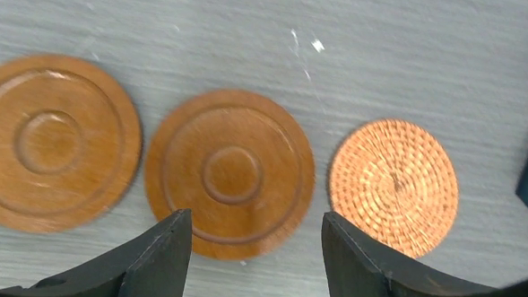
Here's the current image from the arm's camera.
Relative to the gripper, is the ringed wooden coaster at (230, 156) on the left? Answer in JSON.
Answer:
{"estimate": true}
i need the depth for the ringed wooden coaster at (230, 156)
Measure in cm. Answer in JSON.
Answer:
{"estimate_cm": 22.9}
